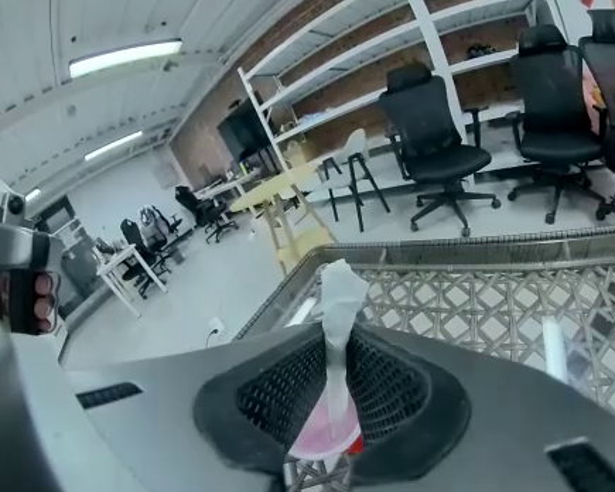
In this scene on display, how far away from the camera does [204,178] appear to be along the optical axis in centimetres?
436.1

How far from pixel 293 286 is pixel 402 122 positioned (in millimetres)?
1417

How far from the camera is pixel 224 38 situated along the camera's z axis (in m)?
2.19

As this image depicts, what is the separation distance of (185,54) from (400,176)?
10.991 feet

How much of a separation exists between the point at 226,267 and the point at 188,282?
0.69 m

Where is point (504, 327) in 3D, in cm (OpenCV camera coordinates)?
(19.8, 9.2, 16.1)

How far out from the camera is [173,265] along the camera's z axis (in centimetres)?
366.1

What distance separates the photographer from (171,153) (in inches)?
197.32

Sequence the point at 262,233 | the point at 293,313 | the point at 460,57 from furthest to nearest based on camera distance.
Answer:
1. the point at 262,233
2. the point at 460,57
3. the point at 293,313

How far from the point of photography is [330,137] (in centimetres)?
244.5

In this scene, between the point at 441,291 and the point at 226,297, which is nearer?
the point at 441,291

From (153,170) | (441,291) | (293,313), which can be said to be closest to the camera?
(441,291)

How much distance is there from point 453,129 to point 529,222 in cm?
81.1

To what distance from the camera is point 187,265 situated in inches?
129.37

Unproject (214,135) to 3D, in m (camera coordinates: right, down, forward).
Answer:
(-1.881, -2.099, 3.720)

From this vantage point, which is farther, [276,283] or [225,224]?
[225,224]

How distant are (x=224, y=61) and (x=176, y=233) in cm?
414.0

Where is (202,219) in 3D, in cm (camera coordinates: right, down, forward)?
(-174.0, -40.2, 340.3)

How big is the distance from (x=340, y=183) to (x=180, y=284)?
8.077 ft

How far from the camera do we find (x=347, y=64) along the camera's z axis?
1573mm

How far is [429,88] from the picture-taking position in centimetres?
108.0

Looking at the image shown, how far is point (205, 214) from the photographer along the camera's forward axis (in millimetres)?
3392

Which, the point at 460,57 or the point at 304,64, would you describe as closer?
the point at 460,57
